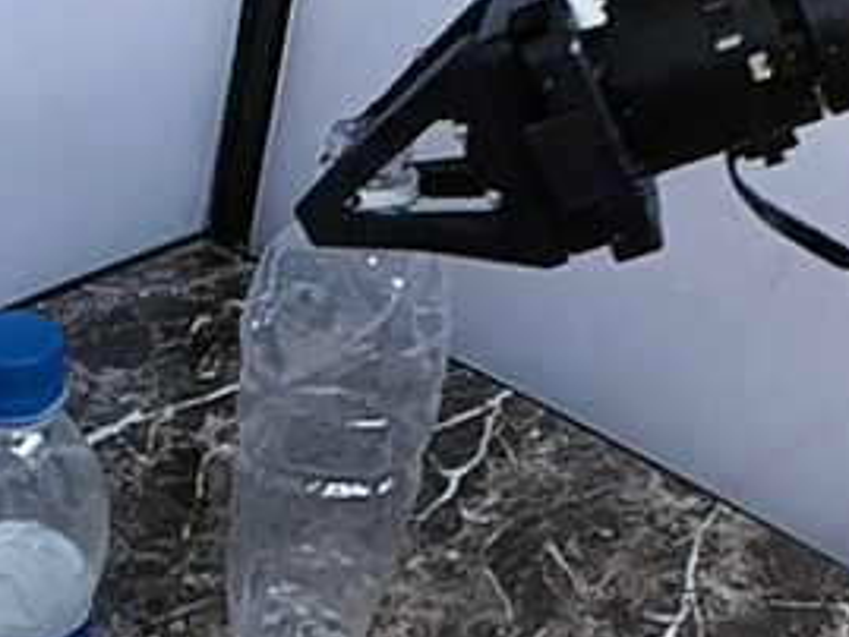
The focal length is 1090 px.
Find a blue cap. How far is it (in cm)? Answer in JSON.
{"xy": [7, 351], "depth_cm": 28.4}
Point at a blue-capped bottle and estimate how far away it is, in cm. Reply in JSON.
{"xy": [7, 502], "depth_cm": 29.9}
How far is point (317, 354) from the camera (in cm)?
35.1
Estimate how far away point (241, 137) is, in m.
0.910
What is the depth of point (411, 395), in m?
0.359
